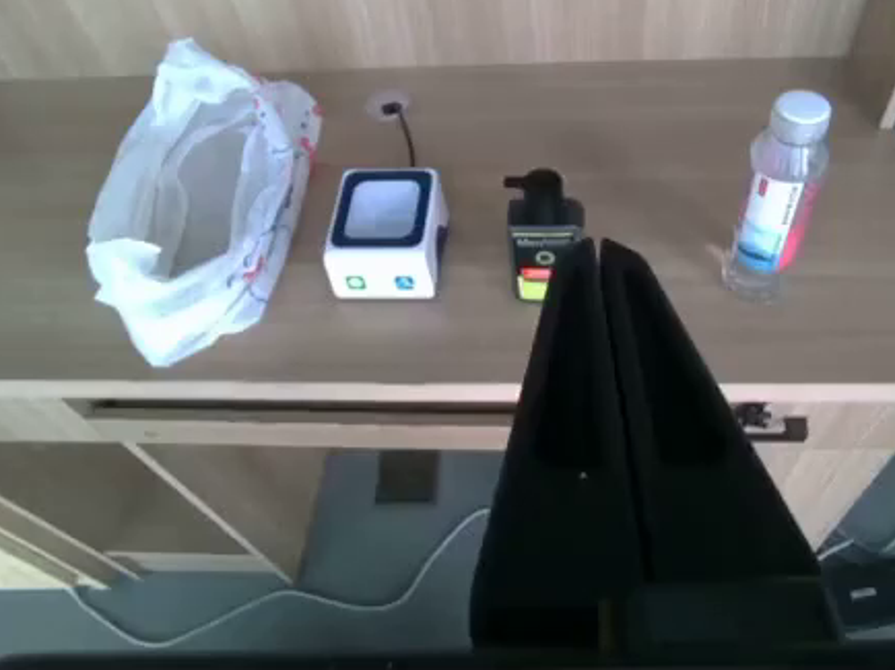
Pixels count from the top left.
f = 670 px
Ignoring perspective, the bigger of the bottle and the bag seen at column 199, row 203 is the bag.
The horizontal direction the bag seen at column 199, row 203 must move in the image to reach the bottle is right.
